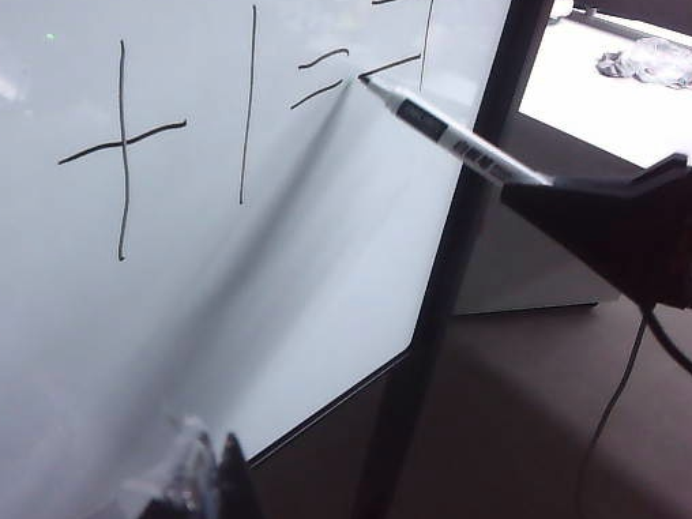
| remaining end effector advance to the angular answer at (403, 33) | 0.319 m |
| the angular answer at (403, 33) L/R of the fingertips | right |
